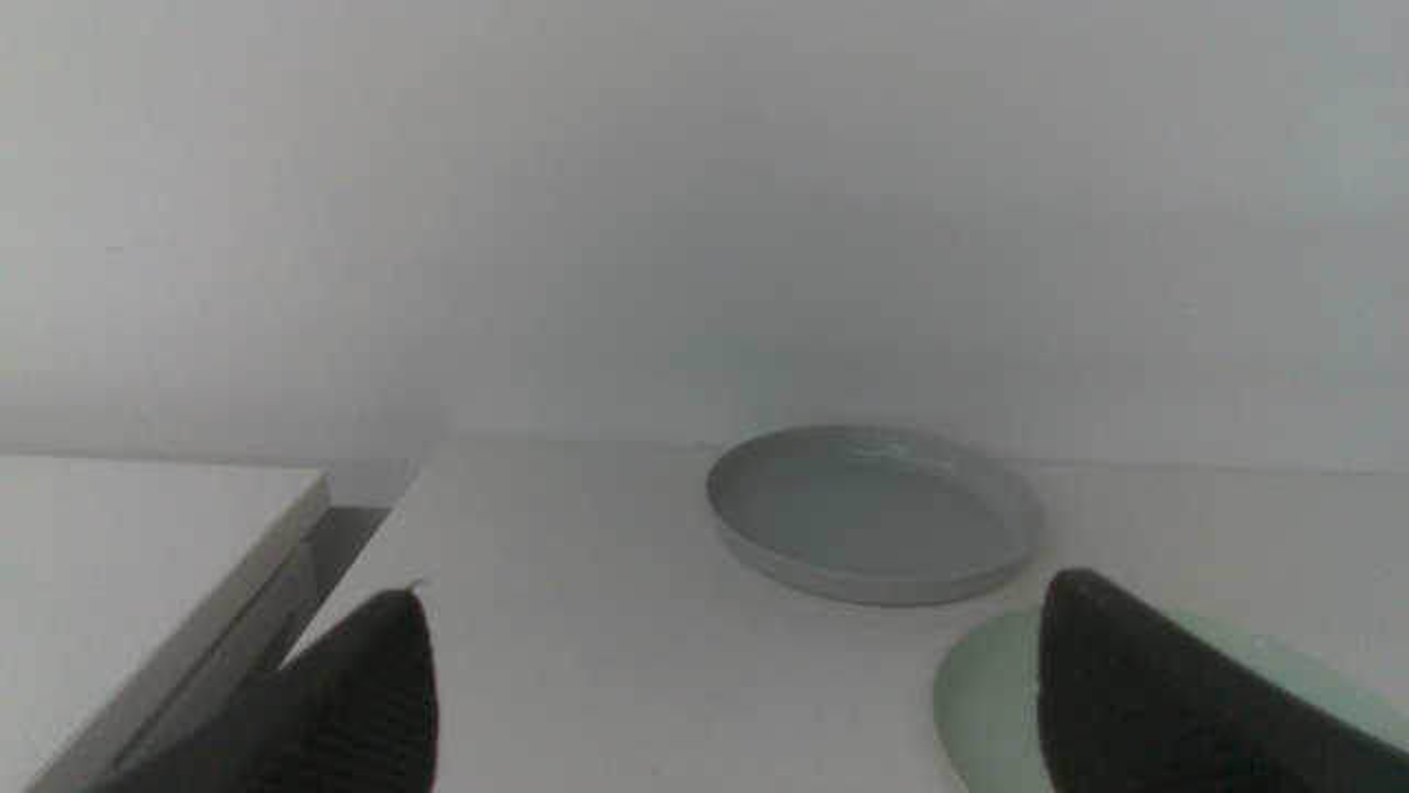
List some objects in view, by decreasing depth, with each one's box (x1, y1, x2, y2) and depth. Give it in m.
1. gray round tray: [707, 425, 1041, 606], 0.586 m
2. white cabinet: [0, 456, 328, 791], 0.485 m
3. light green plate: [933, 608, 1409, 793], 0.433 m

